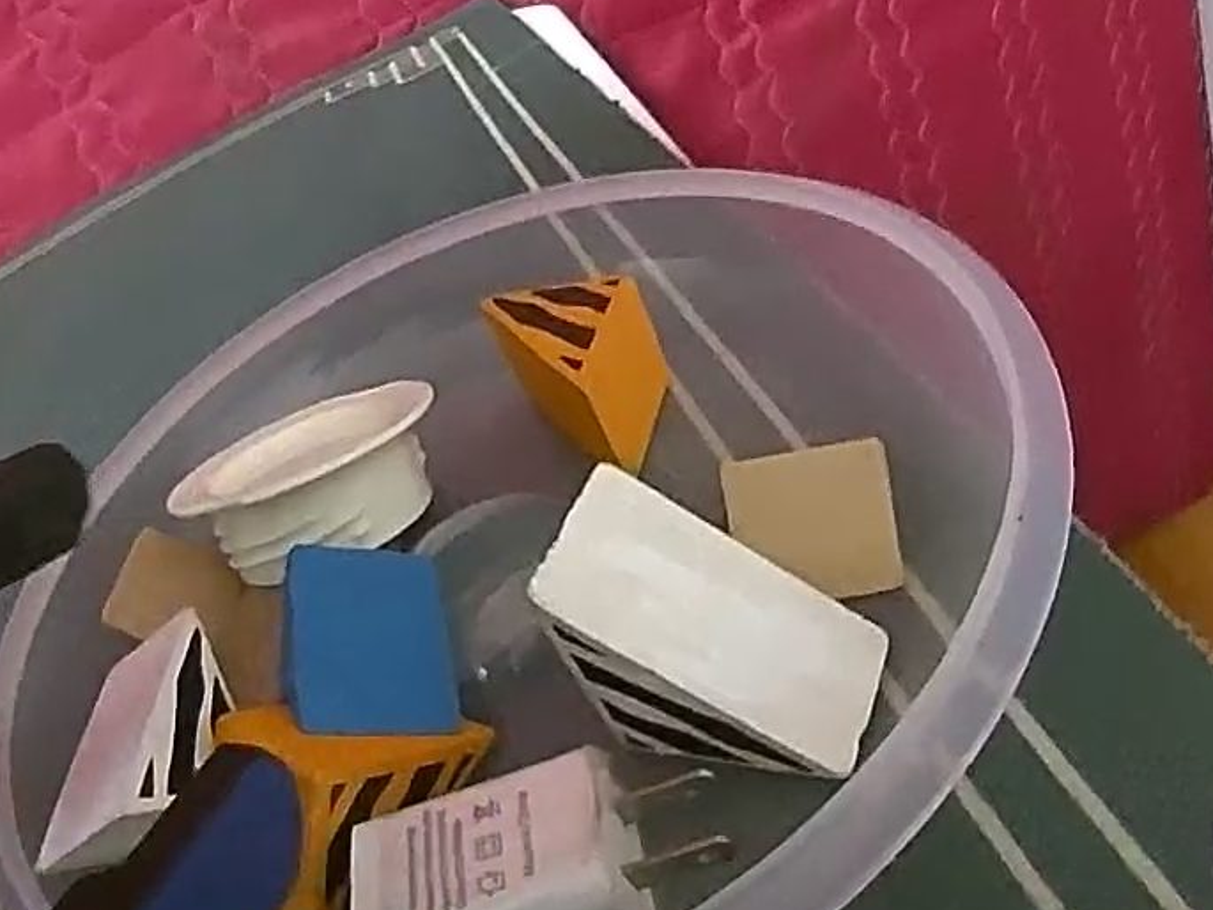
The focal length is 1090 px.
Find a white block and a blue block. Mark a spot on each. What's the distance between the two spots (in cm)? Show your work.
White block: pixel (696, 645), depth ≈ 16.9 cm
Blue block: pixel (362, 613), depth ≈ 19.0 cm
Offset in the image plane ≈ 6.3 cm
Depth offset = 19.0 - 16.9 = 2.1 cm
Straight-line distance = √(offset in the image plane² + depth offset²) = √(6.3² + 2.1²) = 6.6 cm
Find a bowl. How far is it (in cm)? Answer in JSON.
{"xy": [804, 310], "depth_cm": 26.1}
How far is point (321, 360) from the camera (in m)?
0.27
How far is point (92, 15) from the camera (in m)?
0.53
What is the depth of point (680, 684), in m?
0.16
